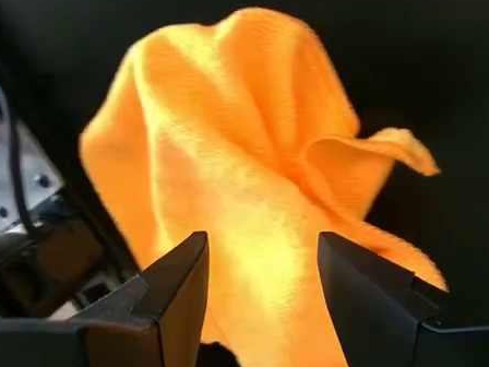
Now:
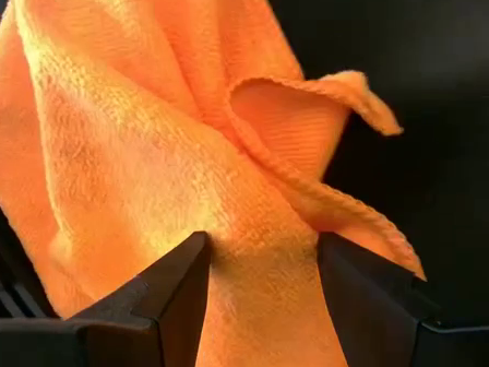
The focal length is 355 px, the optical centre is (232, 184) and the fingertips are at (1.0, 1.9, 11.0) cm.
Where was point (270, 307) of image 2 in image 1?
[319, 321]
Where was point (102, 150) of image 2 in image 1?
[201, 187]
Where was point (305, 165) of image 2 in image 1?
[357, 206]
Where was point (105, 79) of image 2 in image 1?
[210, 141]
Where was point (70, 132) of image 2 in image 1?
[177, 172]
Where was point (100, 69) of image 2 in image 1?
[206, 134]
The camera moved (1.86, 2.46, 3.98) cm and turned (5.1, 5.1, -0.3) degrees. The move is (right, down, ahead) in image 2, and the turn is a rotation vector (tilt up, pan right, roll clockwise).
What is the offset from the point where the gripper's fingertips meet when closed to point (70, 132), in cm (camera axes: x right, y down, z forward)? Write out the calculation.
In image 1: (177, 172)
Lens distortion: small
Without the rotation = (177, 172) rotated by (-5.1, -5.1, 0.3) degrees = (144, 203)
Shift in x = 144 - 70 = 74 px
Pixels from centre = 144 - 232 = -88 px
Depth = (focal length · move right - pixels from centre · move ahead) / shift = (355 · 1.86 - (-88) · 3.98) / 74 = (660.3 - (-350.24)) / 74 = 1010.54 / 74 = 13.7 cm
Right of the camera = (x - centre x) · depth / focal length = (70 - 232) · 13.7 / 355 = -6.3 cm
Down from the camera = (y - centre y) · depth / focal length = (132 - 184) · 13.7 / 355 = -2.0 cm
Offset = (right, down, depth) - fingertips = (-6.3, -2.0, 13.7) - (1.0, 1.9, 11.0) = (-7.3, -3.9, 2.7) cm
Would the fingertips close on that exact spot? no
